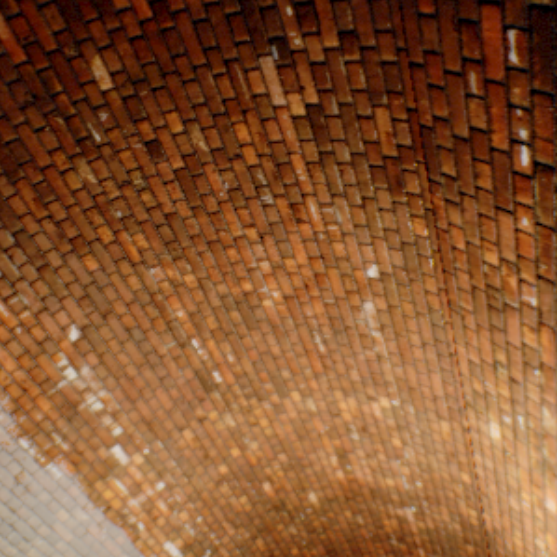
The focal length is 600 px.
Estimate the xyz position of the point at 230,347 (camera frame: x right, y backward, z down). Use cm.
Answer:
(-41, -483, 52)

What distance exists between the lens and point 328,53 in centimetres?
279

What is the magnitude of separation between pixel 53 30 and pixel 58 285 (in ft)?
5.72

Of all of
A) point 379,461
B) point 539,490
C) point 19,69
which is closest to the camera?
point 19,69

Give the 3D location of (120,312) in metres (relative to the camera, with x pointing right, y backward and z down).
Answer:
(-1.17, -4.31, 0.23)

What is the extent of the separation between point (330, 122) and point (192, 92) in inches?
30.8

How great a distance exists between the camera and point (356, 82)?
285cm

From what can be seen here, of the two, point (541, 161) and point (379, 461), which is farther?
point (379, 461)

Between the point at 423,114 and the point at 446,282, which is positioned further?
the point at 446,282

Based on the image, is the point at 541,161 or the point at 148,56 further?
the point at 148,56

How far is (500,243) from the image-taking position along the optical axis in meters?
2.81

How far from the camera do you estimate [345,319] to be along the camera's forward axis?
14.5 ft

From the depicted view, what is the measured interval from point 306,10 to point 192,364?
3.05 meters

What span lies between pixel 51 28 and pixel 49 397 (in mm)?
2712

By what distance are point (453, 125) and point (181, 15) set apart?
1.44 metres

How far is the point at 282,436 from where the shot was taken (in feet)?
18.9

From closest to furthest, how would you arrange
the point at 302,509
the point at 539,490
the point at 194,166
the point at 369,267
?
1. the point at 194,166
2. the point at 369,267
3. the point at 539,490
4. the point at 302,509

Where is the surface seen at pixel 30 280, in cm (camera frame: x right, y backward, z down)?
(-165, -383, 0)

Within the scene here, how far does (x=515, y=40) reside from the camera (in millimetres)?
2015

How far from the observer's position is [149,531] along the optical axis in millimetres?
5868

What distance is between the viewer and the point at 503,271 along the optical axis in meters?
2.93

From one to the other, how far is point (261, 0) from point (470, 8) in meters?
1.06

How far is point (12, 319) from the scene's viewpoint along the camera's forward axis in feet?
12.8
